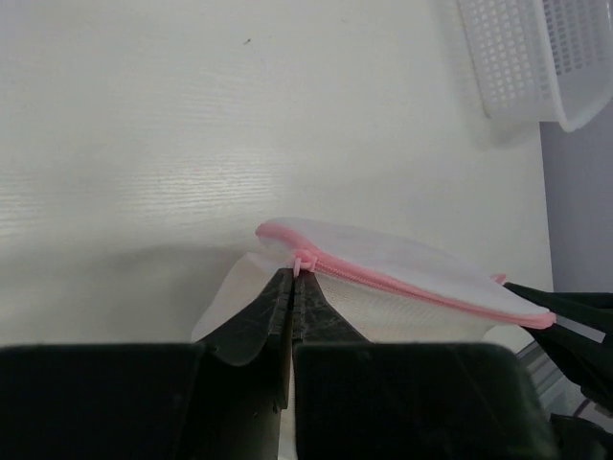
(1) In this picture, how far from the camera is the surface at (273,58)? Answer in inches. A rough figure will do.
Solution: 12 in
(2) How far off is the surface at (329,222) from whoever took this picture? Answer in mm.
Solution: 353 mm
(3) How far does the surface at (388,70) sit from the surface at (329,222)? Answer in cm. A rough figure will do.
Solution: 19 cm
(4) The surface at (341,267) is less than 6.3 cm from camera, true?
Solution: nope
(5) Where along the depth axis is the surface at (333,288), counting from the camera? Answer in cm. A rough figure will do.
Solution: 16 cm
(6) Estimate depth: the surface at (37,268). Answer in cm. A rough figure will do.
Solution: 22 cm
